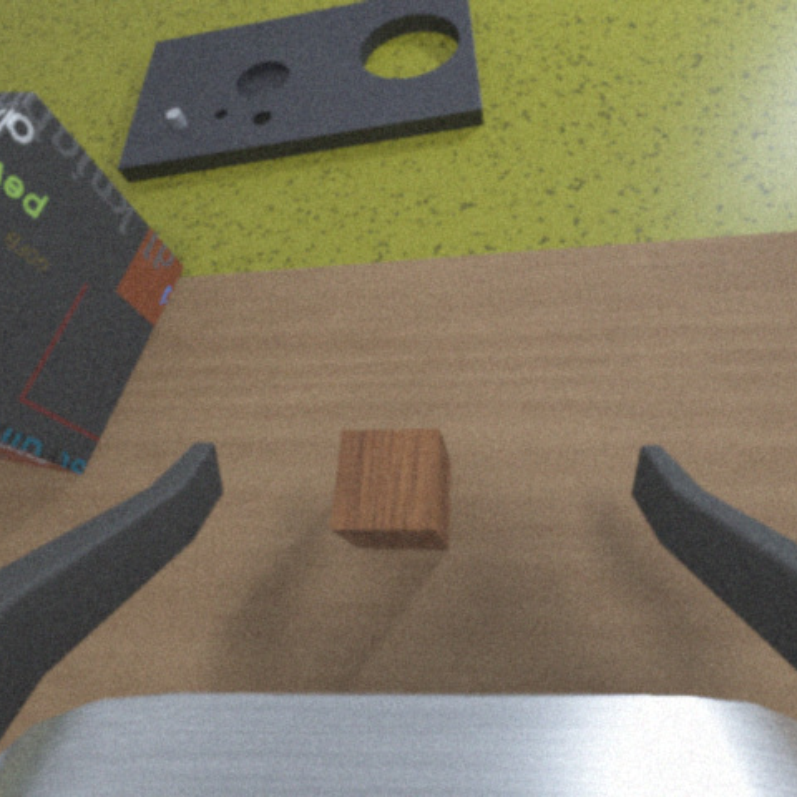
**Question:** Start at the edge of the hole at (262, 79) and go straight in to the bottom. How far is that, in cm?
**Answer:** 0.5 centimetres

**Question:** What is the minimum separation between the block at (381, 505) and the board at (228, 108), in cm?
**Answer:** 15.6 centimetres

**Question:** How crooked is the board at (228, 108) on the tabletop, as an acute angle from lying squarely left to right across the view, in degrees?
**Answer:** 1°

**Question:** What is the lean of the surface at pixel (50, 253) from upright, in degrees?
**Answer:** 0°

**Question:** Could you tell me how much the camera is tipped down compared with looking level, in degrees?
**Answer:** 61°

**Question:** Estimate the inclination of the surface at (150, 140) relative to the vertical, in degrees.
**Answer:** 90°

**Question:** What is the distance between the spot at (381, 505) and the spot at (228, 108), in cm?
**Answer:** 22.4 centimetres

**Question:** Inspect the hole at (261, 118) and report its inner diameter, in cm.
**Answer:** 1.0 centimetres

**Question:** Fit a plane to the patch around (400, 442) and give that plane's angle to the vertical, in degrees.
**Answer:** 90°

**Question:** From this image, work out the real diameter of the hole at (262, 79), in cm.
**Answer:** 2.8 centimetres

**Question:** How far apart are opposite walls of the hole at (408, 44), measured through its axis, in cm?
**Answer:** 5.0 centimetres

